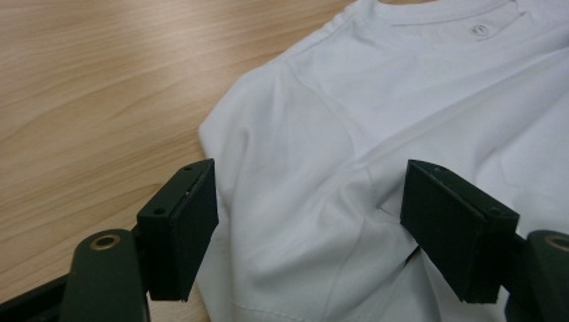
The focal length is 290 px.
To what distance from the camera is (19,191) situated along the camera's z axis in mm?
120

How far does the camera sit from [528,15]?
0.202 metres

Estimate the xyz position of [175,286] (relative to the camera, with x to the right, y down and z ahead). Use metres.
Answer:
(-0.026, 0.030, 0.069)

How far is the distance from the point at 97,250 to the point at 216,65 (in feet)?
0.421

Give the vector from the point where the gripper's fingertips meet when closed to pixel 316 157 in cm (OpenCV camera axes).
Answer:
(0.3, -0.9, 0.4)

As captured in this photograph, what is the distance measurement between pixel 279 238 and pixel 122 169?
0.081 metres

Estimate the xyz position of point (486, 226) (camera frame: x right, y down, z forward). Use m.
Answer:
(0.045, 0.015, 0.065)

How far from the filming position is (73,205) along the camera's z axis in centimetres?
11.8

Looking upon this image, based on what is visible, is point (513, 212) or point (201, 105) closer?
point (513, 212)

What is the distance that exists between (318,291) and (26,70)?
18.6 cm

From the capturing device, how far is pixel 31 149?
0.130 meters

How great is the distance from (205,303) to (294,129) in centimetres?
7.6

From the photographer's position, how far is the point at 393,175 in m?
0.109

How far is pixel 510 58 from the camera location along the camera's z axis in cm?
17.8

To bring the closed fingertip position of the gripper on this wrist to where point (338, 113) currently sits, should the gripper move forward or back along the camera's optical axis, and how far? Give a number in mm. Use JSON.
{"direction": "forward", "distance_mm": 26}

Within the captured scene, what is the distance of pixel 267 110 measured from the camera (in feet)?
0.438

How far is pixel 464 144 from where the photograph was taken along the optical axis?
127 mm

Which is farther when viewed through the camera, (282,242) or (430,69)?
(430,69)

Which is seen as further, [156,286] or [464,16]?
[464,16]

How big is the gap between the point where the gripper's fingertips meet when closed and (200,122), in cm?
6.4

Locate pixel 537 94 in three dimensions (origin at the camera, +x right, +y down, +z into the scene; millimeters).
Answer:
(139, -37, 159)

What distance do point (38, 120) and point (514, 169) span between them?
0.723ft

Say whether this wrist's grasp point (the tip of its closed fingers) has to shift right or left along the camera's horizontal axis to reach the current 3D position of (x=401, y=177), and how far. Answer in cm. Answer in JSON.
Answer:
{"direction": "right", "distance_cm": 3.5}

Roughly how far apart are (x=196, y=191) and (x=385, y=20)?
0.173m

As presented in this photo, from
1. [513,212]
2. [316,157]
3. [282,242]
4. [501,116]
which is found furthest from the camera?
[501,116]

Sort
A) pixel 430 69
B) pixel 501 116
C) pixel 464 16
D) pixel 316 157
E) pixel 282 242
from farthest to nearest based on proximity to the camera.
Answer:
pixel 464 16
pixel 430 69
pixel 501 116
pixel 316 157
pixel 282 242

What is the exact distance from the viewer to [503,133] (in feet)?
0.451
